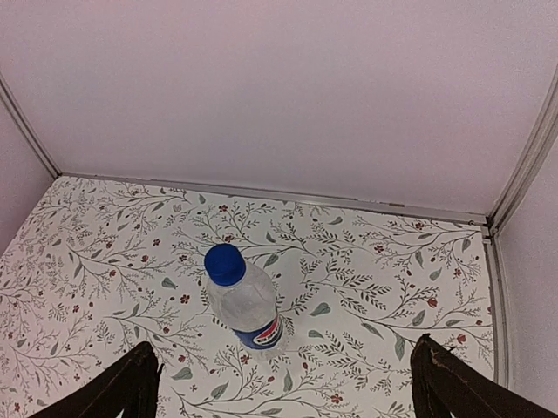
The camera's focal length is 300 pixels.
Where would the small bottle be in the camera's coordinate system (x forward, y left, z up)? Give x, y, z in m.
(0.234, 0.032, -0.069)
